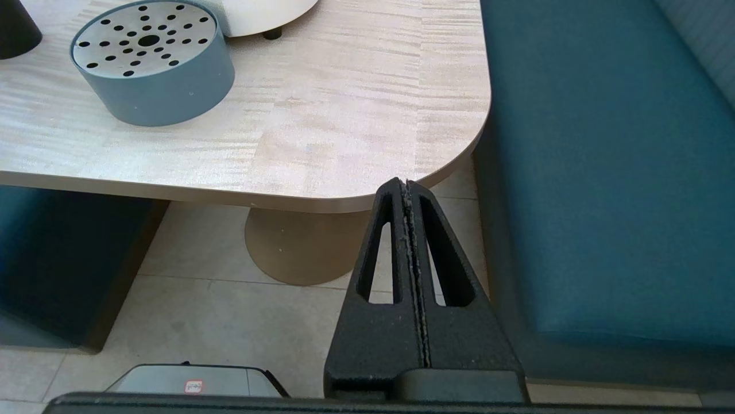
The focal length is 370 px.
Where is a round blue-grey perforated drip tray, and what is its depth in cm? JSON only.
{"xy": [151, 59], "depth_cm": 29.8}
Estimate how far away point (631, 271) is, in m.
0.537
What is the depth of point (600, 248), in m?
0.558
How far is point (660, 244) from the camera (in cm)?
55.9
